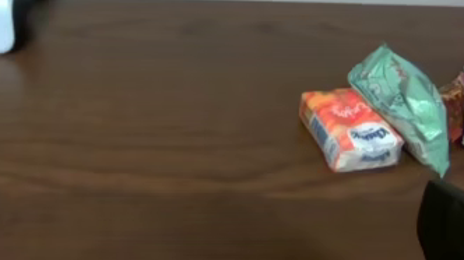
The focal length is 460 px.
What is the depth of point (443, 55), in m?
0.503
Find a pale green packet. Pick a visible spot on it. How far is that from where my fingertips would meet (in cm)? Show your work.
Where the fingertips would meet: at (178, 231), depth ≈ 9.5 cm
Pale green packet: at (399, 90), depth ≈ 35.2 cm
Ahead = object depth - fingertip depth = 35.2 - 9.5 = 25.7 cm
Right of the fingertips ≈ 17.2 cm
Down from the fingertips ≈ -1.5 cm
Straight-line distance = √(ahead² + right² + down²) = √(25.7² + 17.2² + (-1.5)²) = 31.0 cm
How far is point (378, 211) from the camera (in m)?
0.313
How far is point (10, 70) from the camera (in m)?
0.456
